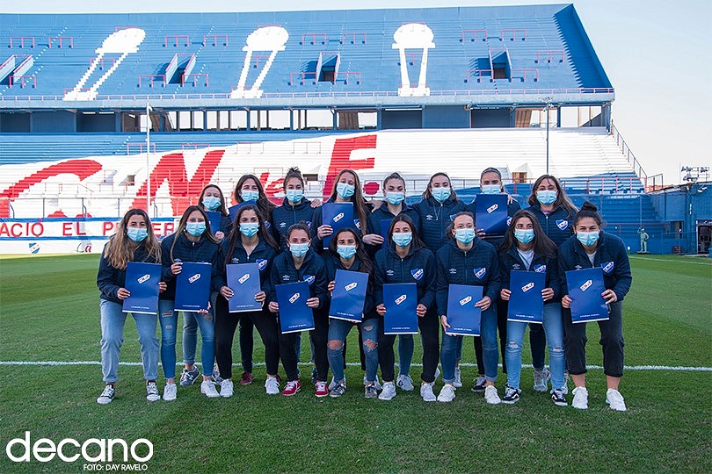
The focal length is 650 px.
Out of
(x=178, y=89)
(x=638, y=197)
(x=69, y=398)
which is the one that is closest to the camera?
(x=69, y=398)

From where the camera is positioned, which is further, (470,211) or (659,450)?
(470,211)

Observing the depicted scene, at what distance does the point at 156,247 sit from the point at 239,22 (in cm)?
4374

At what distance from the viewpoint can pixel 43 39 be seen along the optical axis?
44531 millimetres

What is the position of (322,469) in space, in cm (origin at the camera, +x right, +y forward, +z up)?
(-20, 388, -139)

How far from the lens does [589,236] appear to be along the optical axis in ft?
17.0

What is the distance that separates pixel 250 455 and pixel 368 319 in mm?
1799

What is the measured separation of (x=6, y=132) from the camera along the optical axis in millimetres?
40469

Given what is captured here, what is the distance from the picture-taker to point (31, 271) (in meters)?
18.2

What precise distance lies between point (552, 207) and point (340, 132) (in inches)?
1320

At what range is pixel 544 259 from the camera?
5422mm

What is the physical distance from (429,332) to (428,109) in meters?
35.5

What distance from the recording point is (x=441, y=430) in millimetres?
4570

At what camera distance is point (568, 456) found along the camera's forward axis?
13.4 feet

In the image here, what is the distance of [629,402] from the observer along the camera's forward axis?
5.27 meters

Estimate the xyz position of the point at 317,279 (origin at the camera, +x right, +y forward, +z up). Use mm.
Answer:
(-332, 5645, -370)

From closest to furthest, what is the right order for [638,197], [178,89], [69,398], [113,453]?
[113,453] → [69,398] → [638,197] → [178,89]

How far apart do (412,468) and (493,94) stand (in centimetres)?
3629

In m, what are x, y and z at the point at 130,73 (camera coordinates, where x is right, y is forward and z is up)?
(-14.32, 41.31, 10.41)

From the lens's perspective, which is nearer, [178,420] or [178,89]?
[178,420]

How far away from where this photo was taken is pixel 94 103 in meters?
38.6

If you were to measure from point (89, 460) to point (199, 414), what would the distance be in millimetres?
1030
